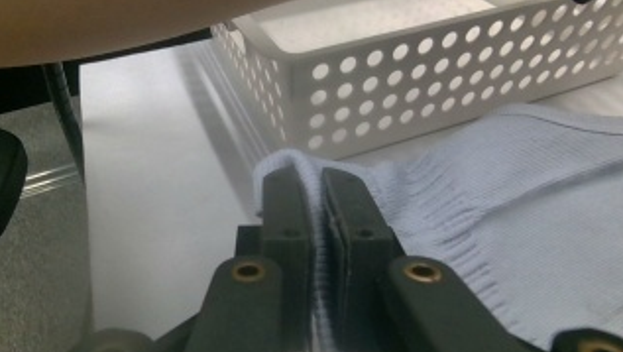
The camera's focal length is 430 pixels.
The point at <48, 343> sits 91 cm from the camera.
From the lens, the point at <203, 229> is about 23 cm away.
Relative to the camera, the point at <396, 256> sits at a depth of 8 cm.
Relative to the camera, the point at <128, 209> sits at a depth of 24 cm.
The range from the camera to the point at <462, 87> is 27 cm.
